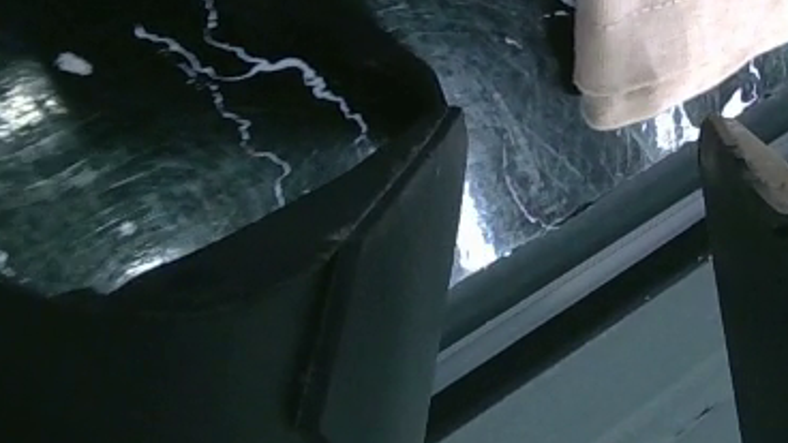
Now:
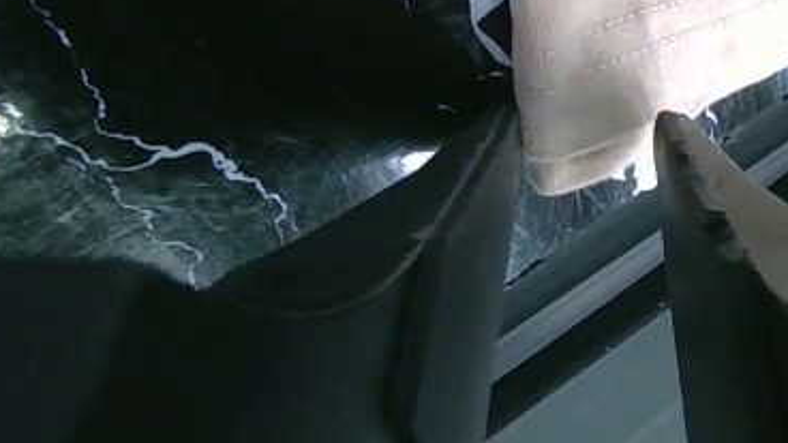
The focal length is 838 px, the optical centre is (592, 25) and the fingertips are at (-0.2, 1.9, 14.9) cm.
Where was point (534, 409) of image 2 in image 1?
[575, 354]
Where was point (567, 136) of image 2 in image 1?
[623, 71]
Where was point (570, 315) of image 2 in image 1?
[614, 264]
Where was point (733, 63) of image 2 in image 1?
[778, 14]
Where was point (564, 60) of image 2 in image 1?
out of view
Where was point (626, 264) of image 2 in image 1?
[670, 217]
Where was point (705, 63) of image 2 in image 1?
[752, 12]
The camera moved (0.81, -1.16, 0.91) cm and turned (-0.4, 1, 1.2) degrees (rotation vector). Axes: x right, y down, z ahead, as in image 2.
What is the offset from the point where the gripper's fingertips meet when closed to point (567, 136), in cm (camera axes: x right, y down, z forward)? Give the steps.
In image 1: (623, 71)
Lens distortion: small
With the camera's turn undone = (623, 71) rotated by (0.4, -1, -1.2) degrees = (609, 65)
Disparity in y = 65 - 136 = -71 px
Pixels from centre = 65 - 25 = 40 px
Depth = (focal length * move down - pixels from centre * move ahead) / disparity = (838 * (-1.16) - 40 * 0.91) / (-71) = (-972.08 - 36.4) / (-71) = -1008.48 / (-71) = 14.2 cm
Right of the camera = (x - centre x) * depth / focal length = (567 - 592) * 14.2 / 838 = -0.4 cm
Down from the camera = (y - centre y) * depth / focal length = (136 - 25) * 14.2 / 838 = 1.9 cm
From the fingertips = (right, down, depth) - fingertips = (-0.4, 1.9, 14.2) - (-0.2, 1.9, 14.9) = (-0.2, 0.0, -0.7) cm
Between the fingers? yes
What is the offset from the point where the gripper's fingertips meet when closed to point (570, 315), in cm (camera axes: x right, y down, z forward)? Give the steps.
In image 1: (614, 264)
Lens distortion: small
With the camera's turn undone = (614, 264) rotated by (0.4, -1, -1.2) degrees = (604, 257)
Disparity in y = 257 - 315 = -58 px
Pixels from centre = 257 - 25 = 232 px
Depth = (focal length * move down - pixels from centre * move ahead) / disparity = (838 * (-1.16) - 232 * 0.91) / (-58) = (-972.08 - 211.12) / (-58) = -1183.2 / (-58) = 20.4 cm
Right of the camera = (x - centre x) * depth / focal length = (570 - 592) * 20.4 / 838 = -0.5 cm
Down from the camera = (y - centre y) * depth / focal length = (315 - 25) * 20.4 / 838 = 7.1 cm
From the fingertips = (right, down, depth) - fingertips = (-0.5, 7.1, 20.4) - (-0.2, 1.9, 14.9) = (-0.3, 5.2, 5.5) cm
Between the fingers? no
